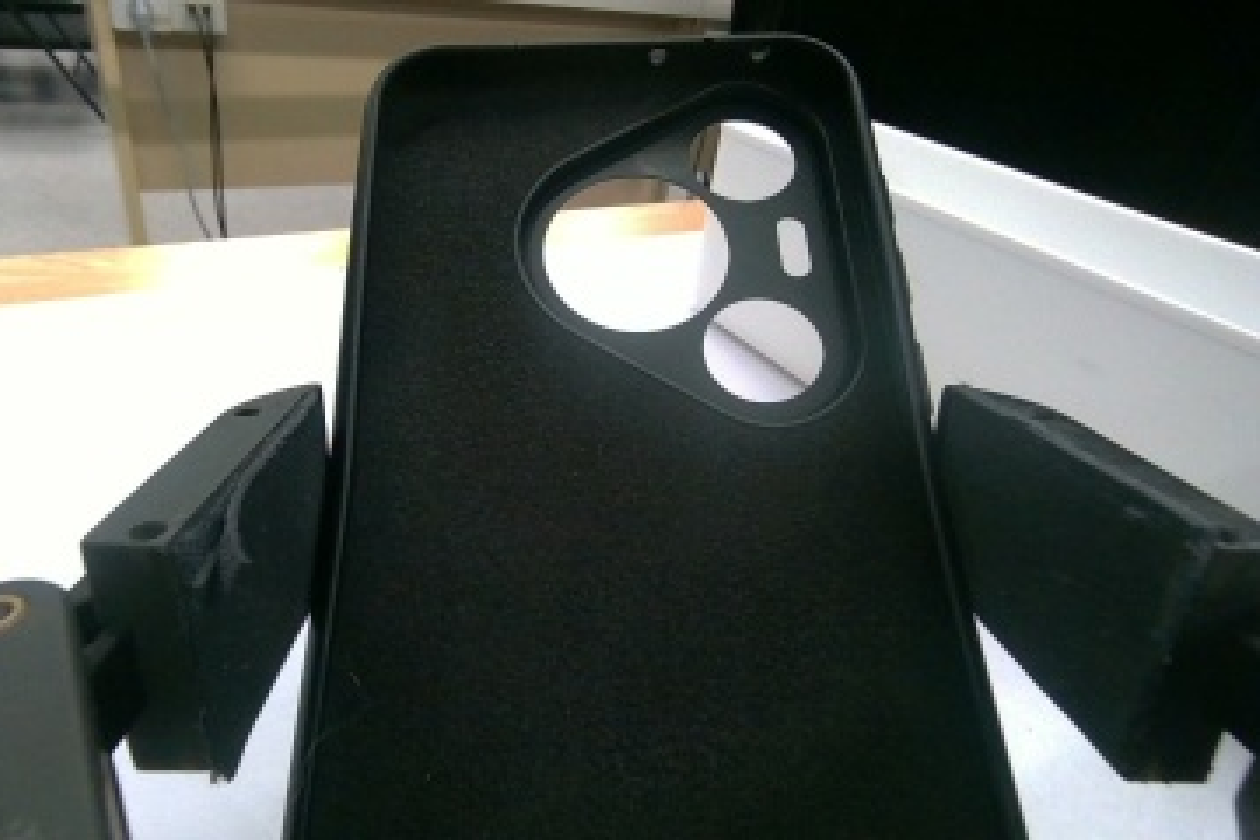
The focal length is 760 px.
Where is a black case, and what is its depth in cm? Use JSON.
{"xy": [645, 638], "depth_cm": 8.1}
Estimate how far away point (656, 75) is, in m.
0.110
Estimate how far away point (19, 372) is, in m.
0.277
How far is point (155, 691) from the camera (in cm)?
6.2
